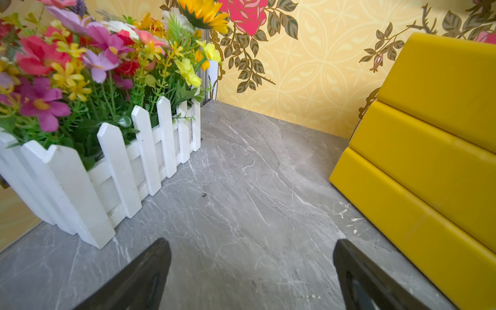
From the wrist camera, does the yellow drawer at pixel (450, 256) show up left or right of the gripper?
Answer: Right.
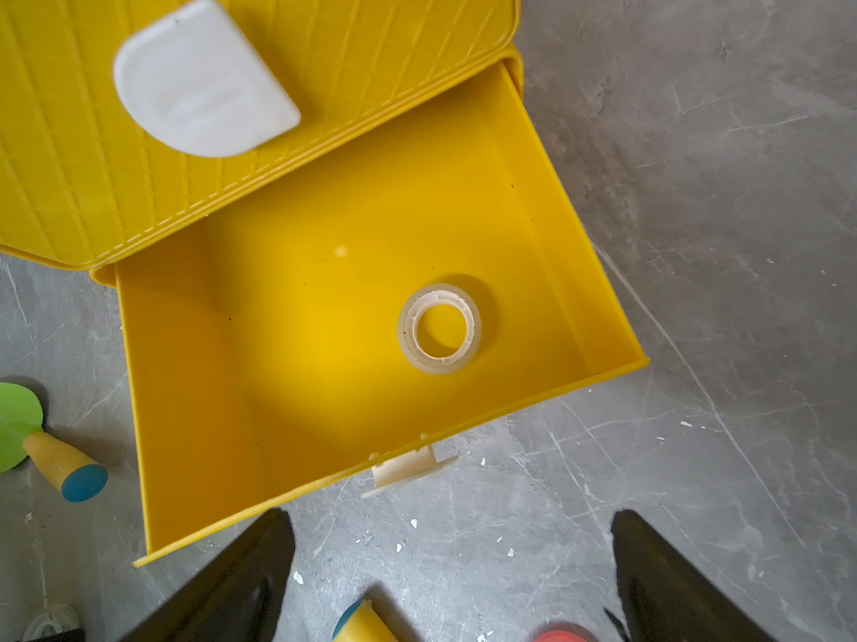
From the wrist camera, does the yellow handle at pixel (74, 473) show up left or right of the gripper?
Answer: Left.
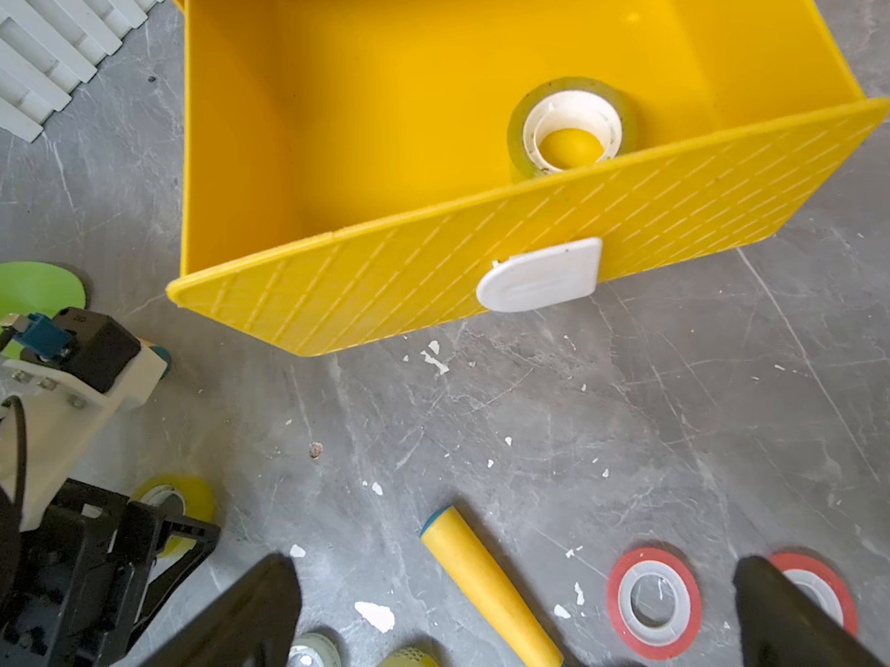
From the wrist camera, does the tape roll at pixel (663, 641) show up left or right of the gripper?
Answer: Right.
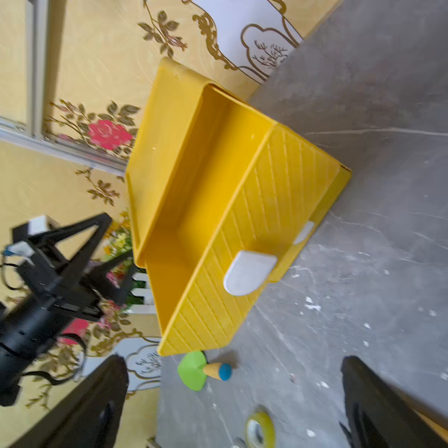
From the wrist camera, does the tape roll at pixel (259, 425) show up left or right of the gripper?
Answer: Right.
